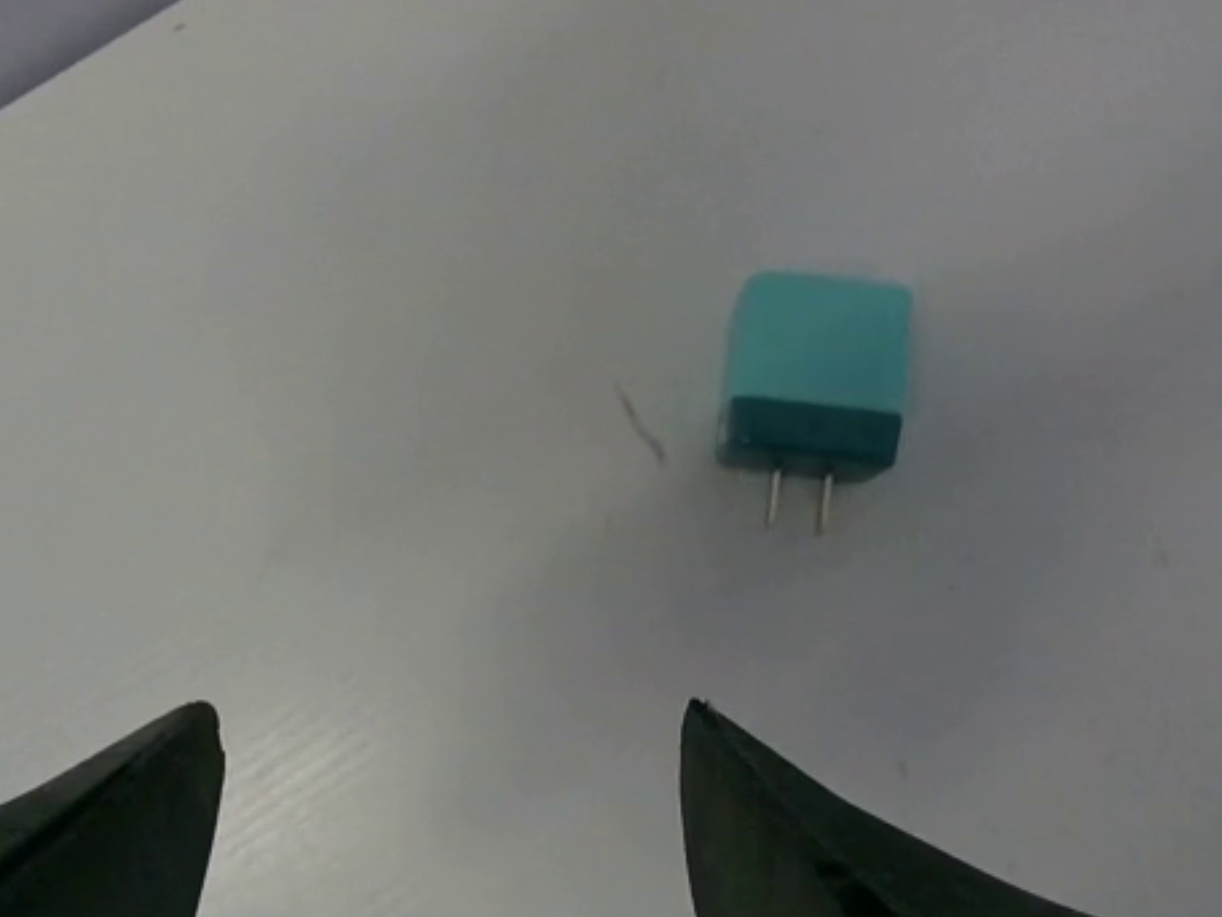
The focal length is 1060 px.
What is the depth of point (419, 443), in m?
0.276
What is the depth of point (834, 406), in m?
0.245
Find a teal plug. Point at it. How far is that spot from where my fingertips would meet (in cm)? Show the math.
Where the fingertips would meet: pixel (444, 737), depth: about 14.9 cm
Teal plug: pixel (821, 344), depth: about 24.6 cm
Ahead = object depth - fingertip depth = 24.6 - 14.9 = 9.7 cm
Right of the fingertips: about 8.5 cm
Down from the fingertips: about -8.0 cm
Distance = sqrt(ahead^2 + right^2 + down^2) = sqrt(9.7^2 + 8.5^2 + (-8.0)^2) = 15.2 cm
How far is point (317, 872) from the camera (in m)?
0.274
